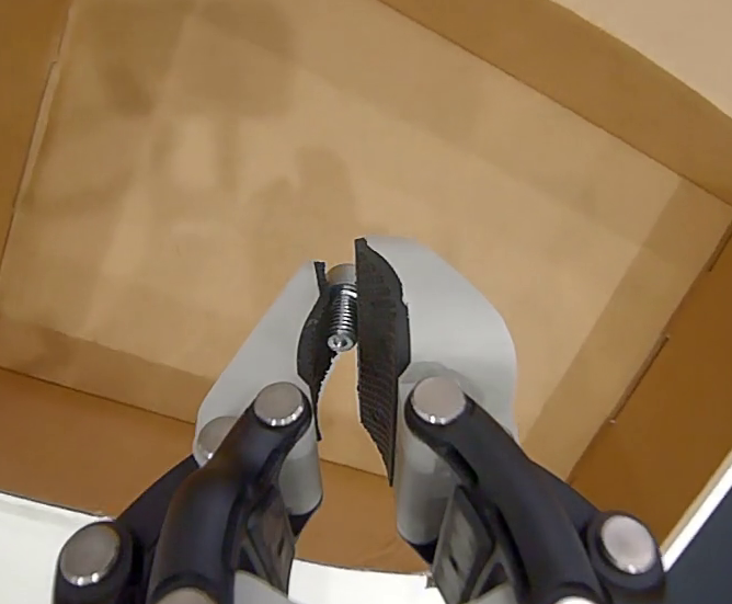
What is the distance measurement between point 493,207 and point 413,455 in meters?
0.167

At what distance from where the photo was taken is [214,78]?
0.652 ft

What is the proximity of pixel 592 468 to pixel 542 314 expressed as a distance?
97 millimetres

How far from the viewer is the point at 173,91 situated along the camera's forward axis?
0.199 meters

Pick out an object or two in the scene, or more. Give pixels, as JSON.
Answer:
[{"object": "threaded screw", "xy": [338, 312]}]

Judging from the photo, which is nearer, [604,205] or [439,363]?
[439,363]

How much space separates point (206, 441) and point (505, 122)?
0.607 ft

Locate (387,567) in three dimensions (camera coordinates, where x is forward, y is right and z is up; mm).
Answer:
(225, 7, -111)

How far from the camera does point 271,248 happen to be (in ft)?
0.743

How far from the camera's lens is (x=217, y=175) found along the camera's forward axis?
0.698ft

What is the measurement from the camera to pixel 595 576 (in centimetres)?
6.8

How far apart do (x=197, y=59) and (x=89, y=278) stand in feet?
0.327

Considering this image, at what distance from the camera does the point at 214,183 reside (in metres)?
0.214

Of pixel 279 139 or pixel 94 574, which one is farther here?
pixel 279 139

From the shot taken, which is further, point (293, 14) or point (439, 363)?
point (293, 14)

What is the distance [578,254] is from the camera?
24.8 centimetres

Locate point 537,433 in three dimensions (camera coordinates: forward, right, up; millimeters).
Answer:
(282, 89, -71)

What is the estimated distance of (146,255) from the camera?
0.727 ft
